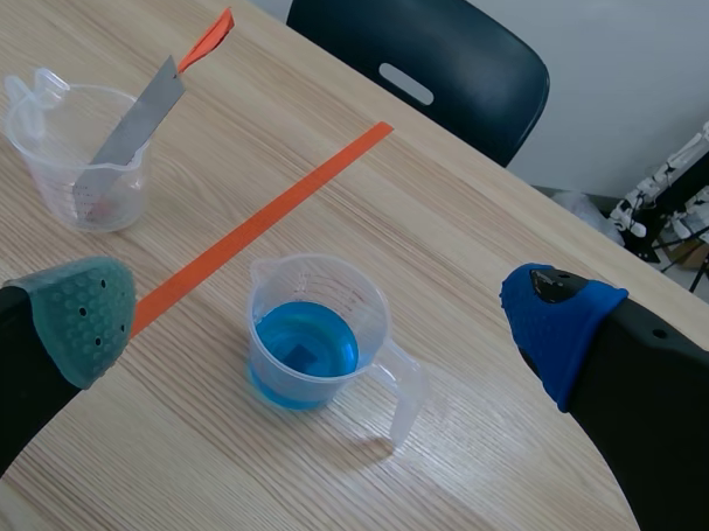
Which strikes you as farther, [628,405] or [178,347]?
[178,347]

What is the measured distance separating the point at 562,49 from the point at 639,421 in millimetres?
1451

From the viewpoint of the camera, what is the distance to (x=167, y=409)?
0.315 meters

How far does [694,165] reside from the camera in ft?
5.161

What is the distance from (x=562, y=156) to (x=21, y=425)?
5.825 feet

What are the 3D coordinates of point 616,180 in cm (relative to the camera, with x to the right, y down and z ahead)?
(100.7, -32.9, 172.9)

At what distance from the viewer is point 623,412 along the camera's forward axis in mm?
80

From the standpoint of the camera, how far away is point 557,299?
3.75 inches

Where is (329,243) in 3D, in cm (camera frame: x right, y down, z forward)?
(-2.3, -2.1, 44.0)

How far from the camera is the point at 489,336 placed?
16.90 inches

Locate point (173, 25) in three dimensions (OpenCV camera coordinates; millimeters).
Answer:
(-227, -301, 571)

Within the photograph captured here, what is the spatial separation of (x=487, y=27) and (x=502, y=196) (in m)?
0.301

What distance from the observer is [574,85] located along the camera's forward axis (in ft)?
4.461

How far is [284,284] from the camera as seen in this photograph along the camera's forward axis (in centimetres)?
32.6

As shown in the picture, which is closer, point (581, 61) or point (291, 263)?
point (291, 263)

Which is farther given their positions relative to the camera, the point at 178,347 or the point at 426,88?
the point at 426,88

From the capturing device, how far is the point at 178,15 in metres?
0.585

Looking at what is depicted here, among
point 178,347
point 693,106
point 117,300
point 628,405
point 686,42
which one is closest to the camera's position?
point 628,405

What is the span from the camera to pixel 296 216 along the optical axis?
1.468 feet

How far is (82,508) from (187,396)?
87 mm

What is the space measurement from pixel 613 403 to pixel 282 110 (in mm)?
515

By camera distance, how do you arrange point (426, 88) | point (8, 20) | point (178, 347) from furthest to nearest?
point (426, 88)
point (8, 20)
point (178, 347)

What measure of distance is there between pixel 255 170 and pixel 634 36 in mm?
1297
